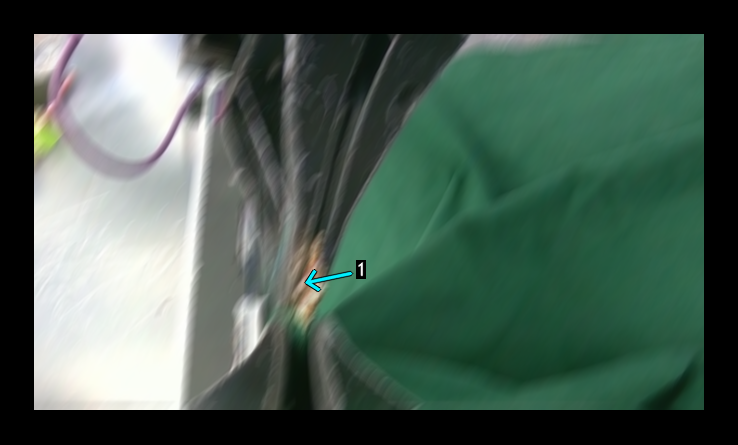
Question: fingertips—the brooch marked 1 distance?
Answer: 1.5cm

